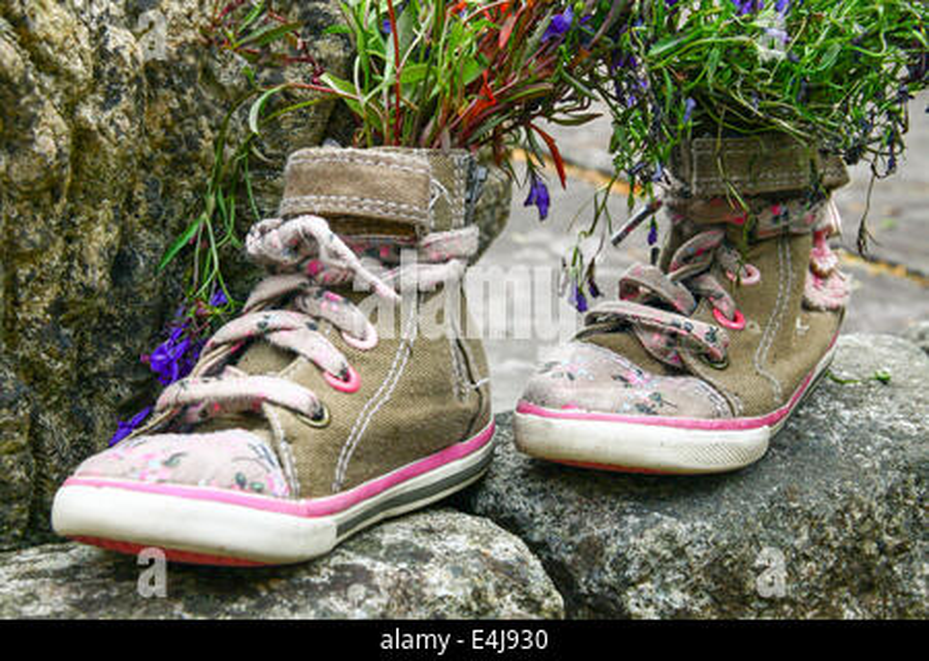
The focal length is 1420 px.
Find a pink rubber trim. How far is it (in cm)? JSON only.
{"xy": [302, 505], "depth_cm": 47.2}
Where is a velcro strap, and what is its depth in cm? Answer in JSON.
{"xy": [754, 166], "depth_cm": 56.9}
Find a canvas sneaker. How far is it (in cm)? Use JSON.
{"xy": [312, 376], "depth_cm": 50.2}
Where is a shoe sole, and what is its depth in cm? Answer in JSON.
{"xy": [250, 513], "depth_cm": 45.4}
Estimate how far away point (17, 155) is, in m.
0.493
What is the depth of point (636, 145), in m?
0.545
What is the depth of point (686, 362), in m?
0.565
